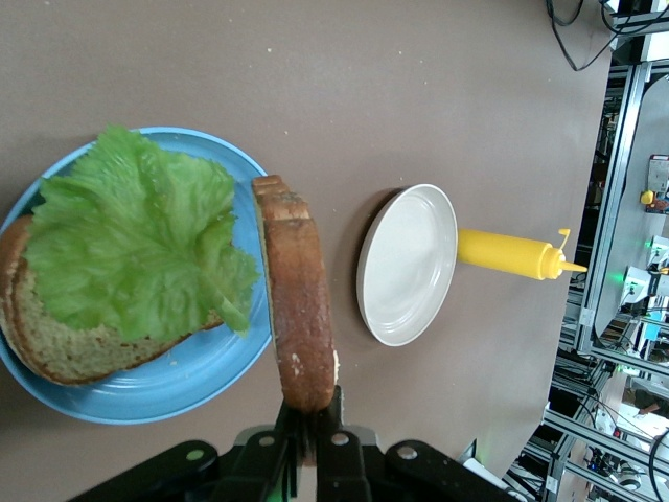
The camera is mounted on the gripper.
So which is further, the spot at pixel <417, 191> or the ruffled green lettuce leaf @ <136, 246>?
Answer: The spot at pixel <417, 191>
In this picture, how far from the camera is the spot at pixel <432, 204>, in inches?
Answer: Approximately 20.5 inches
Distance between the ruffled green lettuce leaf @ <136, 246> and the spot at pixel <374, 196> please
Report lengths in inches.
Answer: Approximately 11.8 inches
